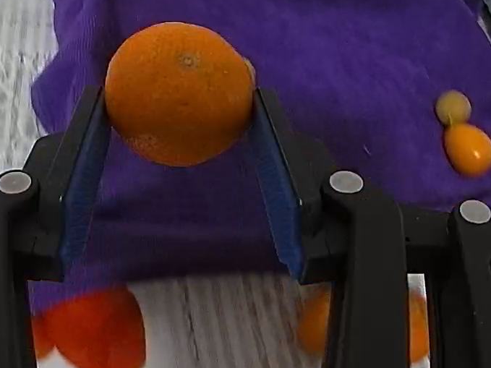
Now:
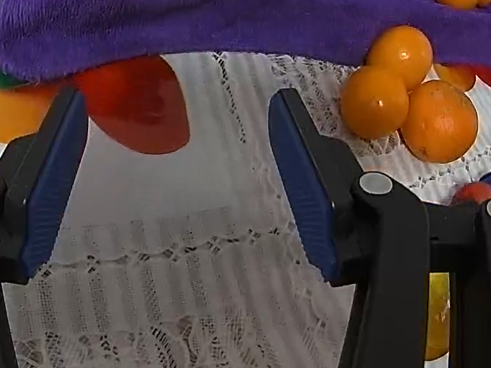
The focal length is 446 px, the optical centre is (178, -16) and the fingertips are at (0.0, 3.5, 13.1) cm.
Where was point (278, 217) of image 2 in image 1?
out of view
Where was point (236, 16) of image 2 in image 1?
[208, 239]
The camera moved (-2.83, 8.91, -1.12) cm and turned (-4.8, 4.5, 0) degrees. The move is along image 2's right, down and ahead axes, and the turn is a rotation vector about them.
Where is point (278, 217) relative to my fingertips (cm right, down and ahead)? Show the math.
In image 1: out of view, so can't triangulate
Depth: about 14.1 cm
Right of the camera: about 3.6 cm
Down from the camera: about 8.4 cm
Offset = (right, down, depth) - fingertips = (3.6, 8.4, 14.1) - (0.0, 3.5, 13.1) = (3.6, 4.9, 1.0) cm
Between the fingers? no
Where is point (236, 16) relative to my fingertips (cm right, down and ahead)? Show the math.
In image 1: (208, 239)
Lens distortion: too large to triangulate
Depth: about 18.2 cm
Right of the camera = (x - centre x) * depth / focal length = (236 - 178) * 18.2 / 446 = 2.4 cm
Down from the camera = (y - centre y) * depth / focal length = (16 - (-16)) * 18.2 / 446 = 1.3 cm
Offset = (right, down, depth) - fingertips = (2.4, 1.3, 18.2) - (0.0, 3.5, 13.1) = (2.4, -2.2, 5.1) cm
Between the fingers? no
